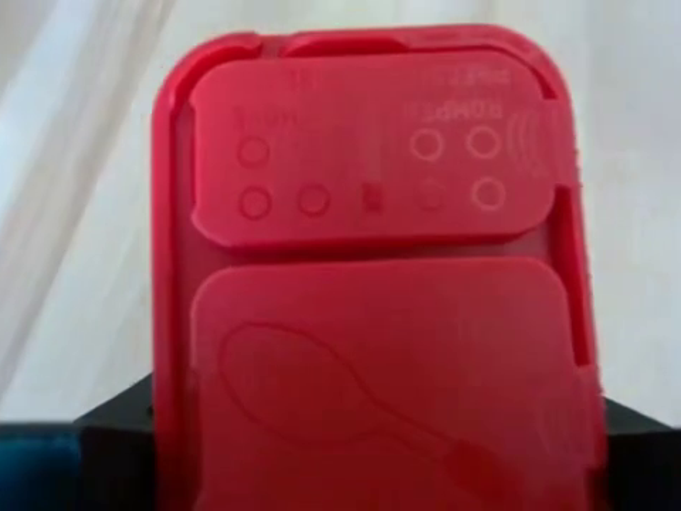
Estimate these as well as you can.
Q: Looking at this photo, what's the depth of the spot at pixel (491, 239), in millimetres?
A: around 51 millimetres
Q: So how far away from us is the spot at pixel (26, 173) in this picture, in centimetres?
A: around 15.7 centimetres
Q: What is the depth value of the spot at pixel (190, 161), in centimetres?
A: around 5.1 centimetres
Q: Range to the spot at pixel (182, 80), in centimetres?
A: around 5.2 centimetres
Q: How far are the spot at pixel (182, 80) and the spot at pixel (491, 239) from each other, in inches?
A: around 1.5 inches
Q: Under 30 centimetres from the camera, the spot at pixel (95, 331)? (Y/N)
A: Y
